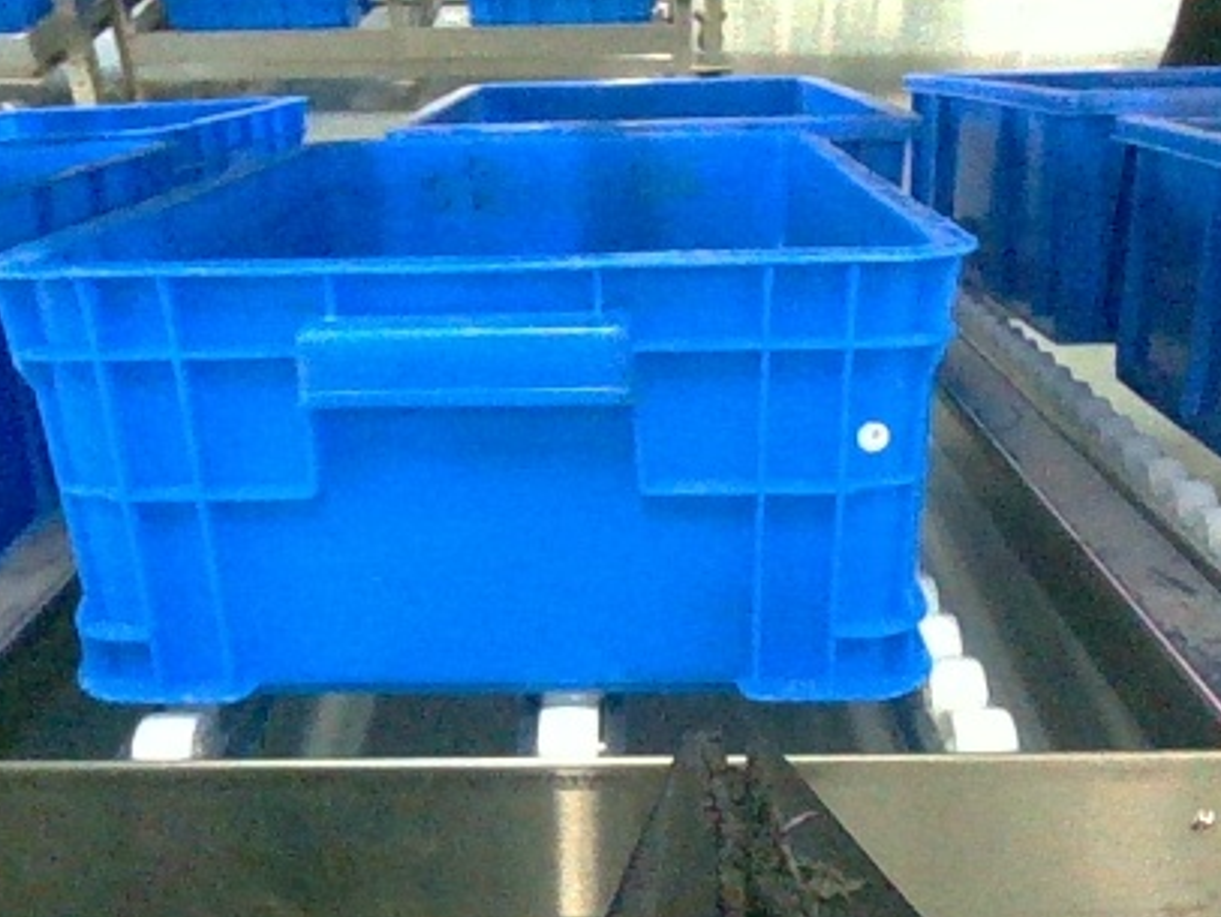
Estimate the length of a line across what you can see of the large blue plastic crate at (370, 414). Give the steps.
Physical size ≈ 29.6 cm
Endpoints: (43, 414), (927, 414)
Apparent size = 927 - 43 = 884 px
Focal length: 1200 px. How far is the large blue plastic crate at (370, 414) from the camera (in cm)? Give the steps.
Depth = focal length · physical size / apparent size = 1200 · 29.6 / 884 = 40.2 cm
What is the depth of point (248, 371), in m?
0.39
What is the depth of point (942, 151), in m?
1.04
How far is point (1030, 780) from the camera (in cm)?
36.9
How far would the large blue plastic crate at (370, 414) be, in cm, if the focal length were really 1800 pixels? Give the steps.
Depth = focal length · physical size / apparent size = 1800 · 29.6 / 884 = 60.3 cm
